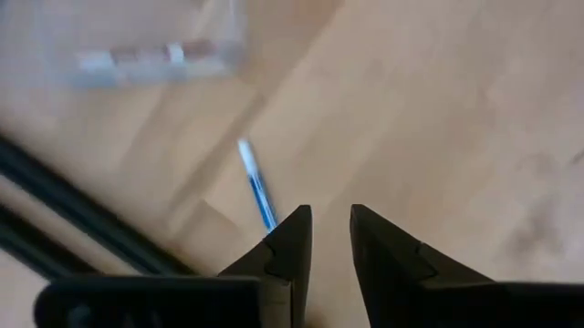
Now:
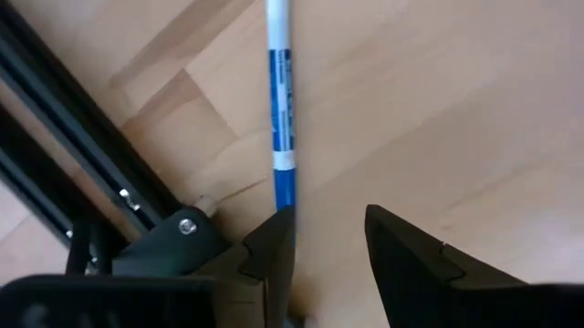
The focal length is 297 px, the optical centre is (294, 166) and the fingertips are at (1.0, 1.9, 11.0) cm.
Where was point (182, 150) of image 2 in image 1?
[209, 251]
